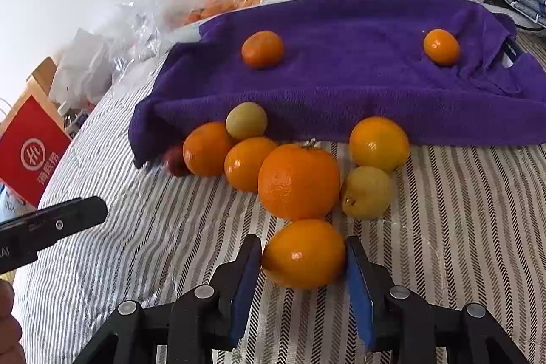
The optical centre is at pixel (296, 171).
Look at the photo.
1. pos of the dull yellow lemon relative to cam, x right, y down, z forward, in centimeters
3.1, 0.8, 12.2
